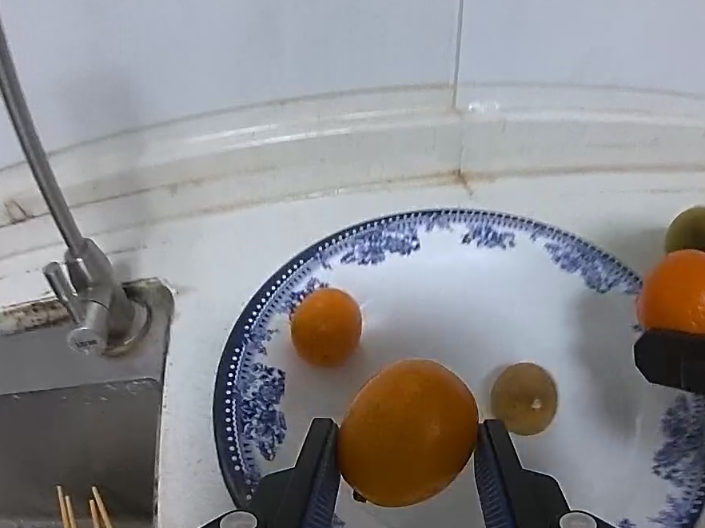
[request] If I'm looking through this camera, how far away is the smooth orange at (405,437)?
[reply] That's 10.8 cm.
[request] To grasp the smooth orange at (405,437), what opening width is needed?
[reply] About 3.7 cm, judging by the image.
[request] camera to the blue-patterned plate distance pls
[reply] Its depth is about 24.0 cm.
